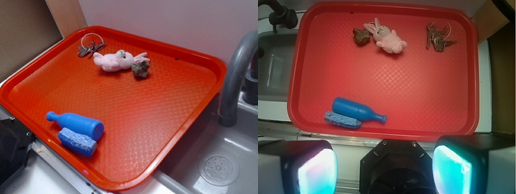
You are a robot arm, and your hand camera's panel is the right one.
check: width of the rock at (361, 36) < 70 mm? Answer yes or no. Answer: Yes.
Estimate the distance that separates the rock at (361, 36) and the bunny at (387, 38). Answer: The distance is about 57 mm.
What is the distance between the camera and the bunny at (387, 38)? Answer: That's 271 mm.
